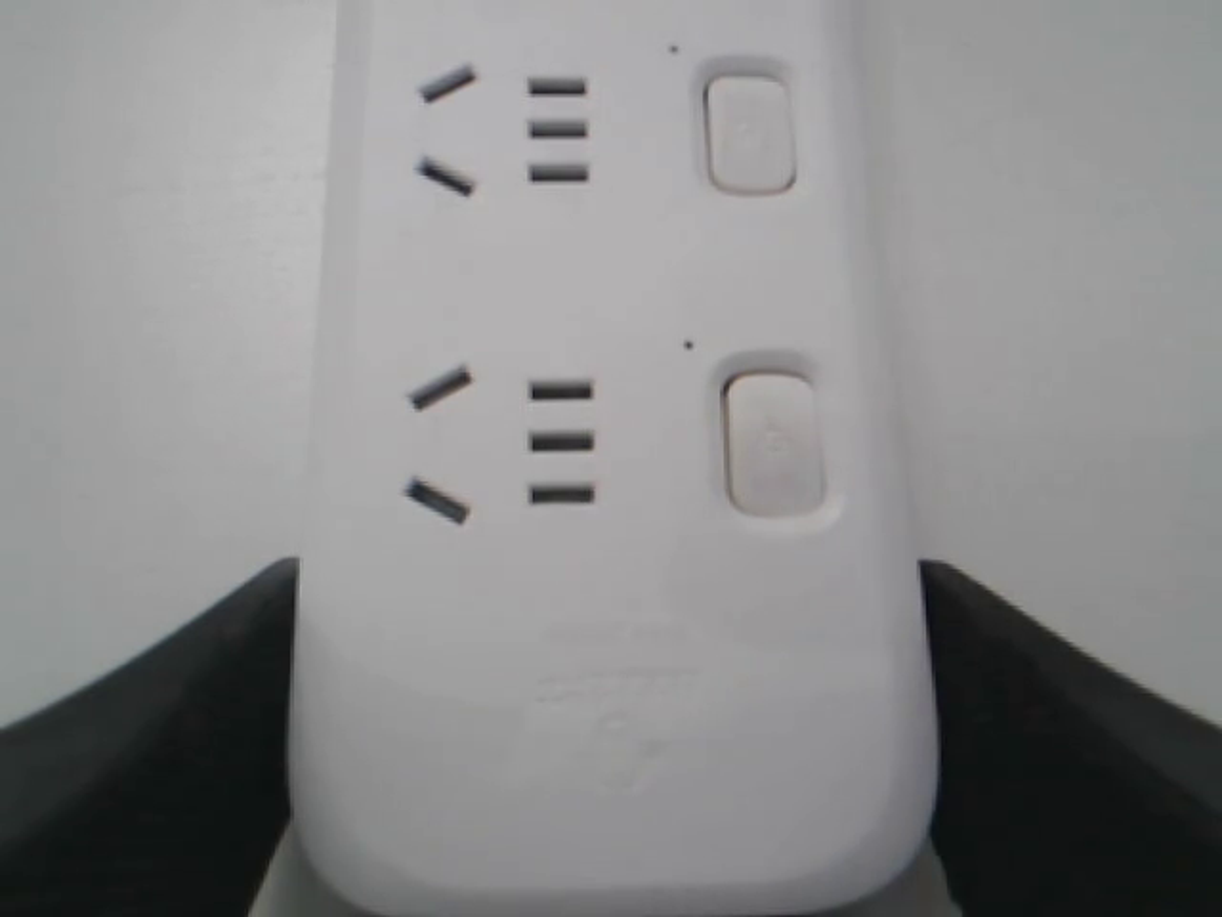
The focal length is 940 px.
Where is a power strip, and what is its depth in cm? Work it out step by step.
Location: (613, 669)
Endpoints: (312, 458), (898, 458)
Size in the image = 898 - 312 = 586 px
Actual size ≈ 6.6 cm
Distance from the camera = focal length * actual size / size in the image = 940 * 6.6 / 586 = 10.6 cm
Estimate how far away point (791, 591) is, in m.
0.10
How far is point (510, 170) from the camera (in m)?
0.11
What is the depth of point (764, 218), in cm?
11.4
